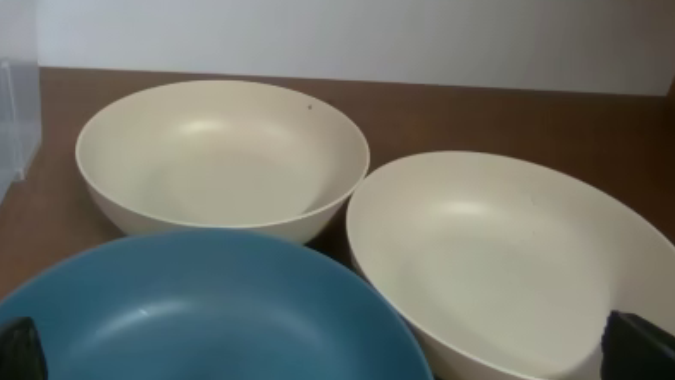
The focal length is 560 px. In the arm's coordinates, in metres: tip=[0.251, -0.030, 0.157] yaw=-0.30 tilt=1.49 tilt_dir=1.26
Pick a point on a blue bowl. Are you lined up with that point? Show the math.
Blue bowl: pixel (225, 344)
Where the gripper would land if lowered straight down: below the picture
Gap right in the picture ≈ -0.030 m
Gap up in the picture ≈ 0.135 m
Picture right, in the arm's axes = (cos(yaw), sin(yaw)) = (cos(-0.30), sin(-0.30)) = (0.955, -0.296)
Picture up, in the arm's axes = (-sin(yaw), cos(yaw)) = (0.296, 0.955)
Move = gap right * picture right + gap up * picture up = -0.030 * (0.955, -0.296) + 0.135 * (0.296, 0.955) = (0.011, 0.138) m
Goal = tip + move = (0.251, -0.030) + (0.011, 0.138) = (0.262, 0.108) m
Distance to move = sqrt(0.011^2 + 0.138^2) = 0.138 m
Lined up (within 0.02 m)? 0.138 >= 0.02, so no
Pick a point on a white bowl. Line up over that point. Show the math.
White bowl: pixel (221, 154)
Where the gripper would land if lowered straight down: below the picture
Gap right in the picture ≈ -0.060 m
Gap up in the picture ≈ 0.332 m
Picture right, in the arm's axes = (cos(yaw), sin(yaw)) = (cos(-0.30), sin(-0.30)) = (0.955, -0.296)
Picture up, in the arm's axes = (-sin(yaw), cos(yaw)) = (0.296, 0.955)
Move = gap right * picture right + gap up * picture up = -0.060 * (0.955, -0.296) + 0.332 * (0.296, 0.955) = (0.041, 0.335) m
Goal = tip + move = (0.251, -0.030) + (0.041, 0.335) = (0.292, 0.305) m
Distance to move = sqrt(0.041^2 + 0.335^2) = 0.337 m
Lined up already (within 0.02 m)? 0.337 >= 0.02, so no
